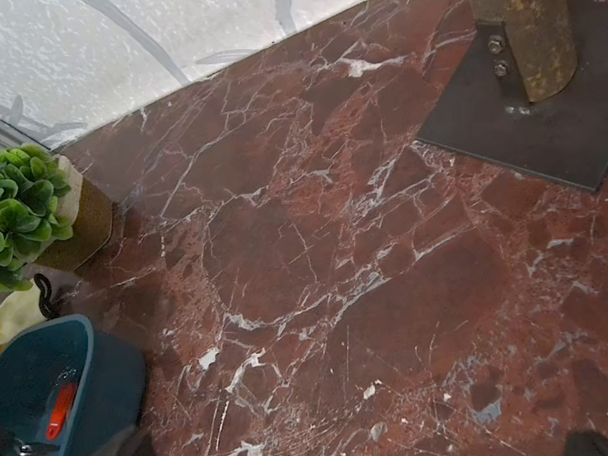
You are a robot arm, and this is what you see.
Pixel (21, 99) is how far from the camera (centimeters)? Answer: 78 centimetres.
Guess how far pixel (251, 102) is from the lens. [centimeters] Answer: 52 centimetres.
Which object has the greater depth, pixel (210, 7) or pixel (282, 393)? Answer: Pixel (210, 7).
